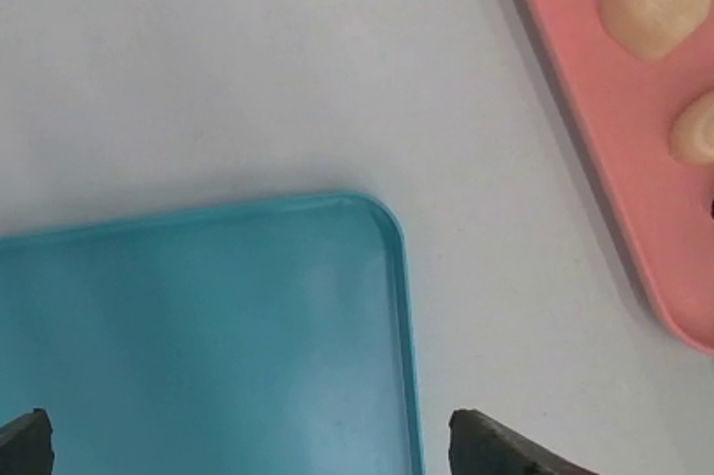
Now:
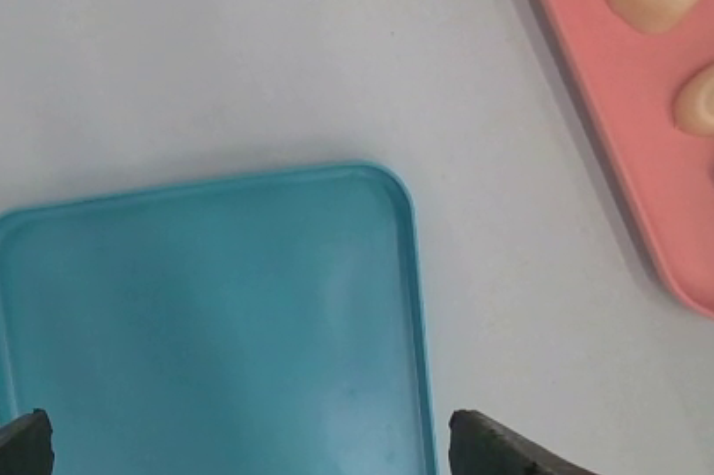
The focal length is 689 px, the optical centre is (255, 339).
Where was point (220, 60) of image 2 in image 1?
[200, 82]
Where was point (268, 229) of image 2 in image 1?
[252, 259]
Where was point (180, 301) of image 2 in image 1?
[160, 334]
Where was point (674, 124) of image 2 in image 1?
[669, 152]
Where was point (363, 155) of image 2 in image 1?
[351, 183]
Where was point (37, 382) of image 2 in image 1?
[11, 419]
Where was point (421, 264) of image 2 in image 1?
[411, 296]
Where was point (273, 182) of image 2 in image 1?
[257, 210]
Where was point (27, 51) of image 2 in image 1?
out of view
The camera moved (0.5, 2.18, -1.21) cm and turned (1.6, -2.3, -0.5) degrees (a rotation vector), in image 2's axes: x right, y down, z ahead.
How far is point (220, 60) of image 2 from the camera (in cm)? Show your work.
In image 1: (200, 82)
Lens distortion: small
With the camera's turn undone = (200, 82) rotated by (-1.6, 2.3, 0.5) degrees = (230, 104)
Disparity in y = 104 - 60 = 44 px
Pixels from centre = 104 - 339 = -235 px
Depth = (focal length * move down - pixels from centre * move ahead) / disparity = (689 * 2.18 - (-235) * (-1.21)) / 44 = (1502.02 - 284.35) / 44 = 1217.67 / 44 = 27.7 cm
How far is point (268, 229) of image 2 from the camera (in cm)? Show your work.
In image 1: (252, 259)
Lens distortion: small
With the camera's turn undone = (252, 259) rotated by (-1.6, 2.3, 0.5) degrees = (280, 278)
Disparity in y = 278 - 229 = 49 px
Pixels from centre = 278 - 339 = -61 px
Depth = (focal length * move down - pixels from centre * move ahead) / disparity = (689 * 2.18 - (-61) * (-1.21)) / 49 = (1502.02 - 73.81) / 49 = 1428.21 / 49 = 29.1 cm
